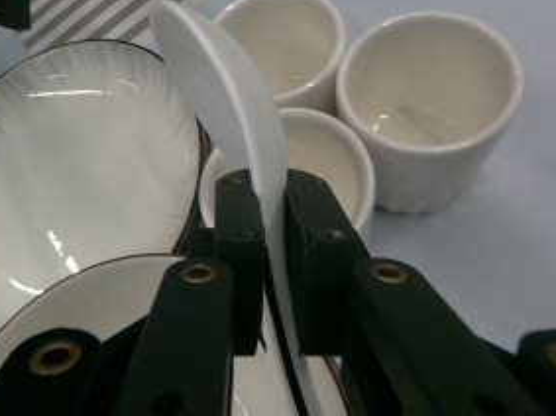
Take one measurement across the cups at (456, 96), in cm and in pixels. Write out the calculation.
Real size ~ 5.9 cm
Edge pixels: (361, 138), (521, 68)
Size in pixels = sqrt((521 - 361)**2 + (138 - 68)**2) = 175 px
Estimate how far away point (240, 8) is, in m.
0.20
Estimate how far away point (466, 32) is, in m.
0.16
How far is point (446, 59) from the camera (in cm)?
17.4
